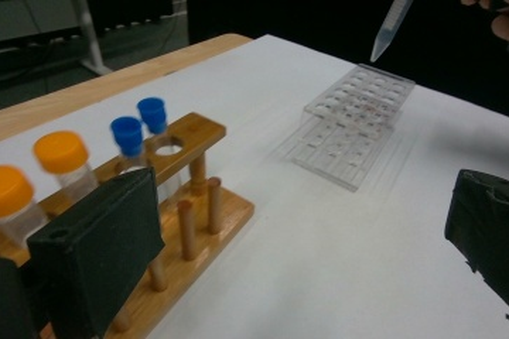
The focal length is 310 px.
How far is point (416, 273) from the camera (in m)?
0.261
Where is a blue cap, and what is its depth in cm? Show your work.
Location: (150, 106)
Endpoints: (149, 97), (156, 133)
Apparent size = √((156 − 149)² + (133 − 97)²) = 37 px
Actual size ≈ 2.2 cm
Depth = focal length × actual size ÷ apparent size = 310 × 2.2 ÷ 37 = 18.4 cm
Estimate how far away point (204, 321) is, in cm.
21.2
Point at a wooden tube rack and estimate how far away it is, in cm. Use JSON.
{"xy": [194, 132], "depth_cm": 23.2}
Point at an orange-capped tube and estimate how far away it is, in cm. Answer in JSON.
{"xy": [4, 201], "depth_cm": 12.2}
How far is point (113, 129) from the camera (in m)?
0.166
